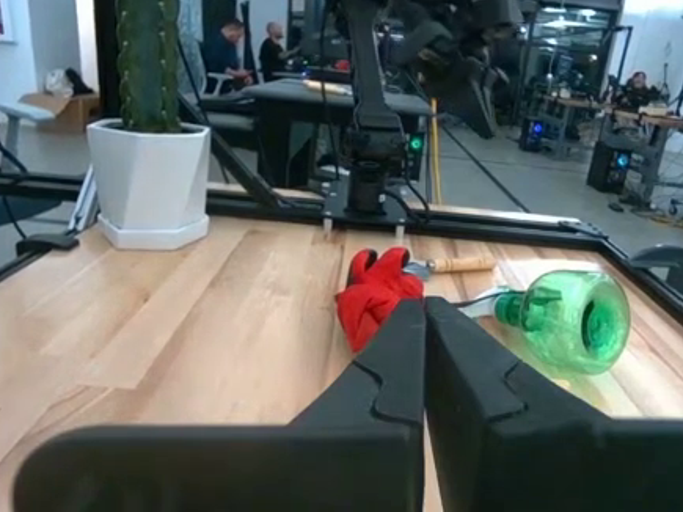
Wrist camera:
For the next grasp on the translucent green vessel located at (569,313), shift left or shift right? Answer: right
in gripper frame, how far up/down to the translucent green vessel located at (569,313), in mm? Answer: down: 155
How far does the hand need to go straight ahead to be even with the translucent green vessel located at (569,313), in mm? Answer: 276
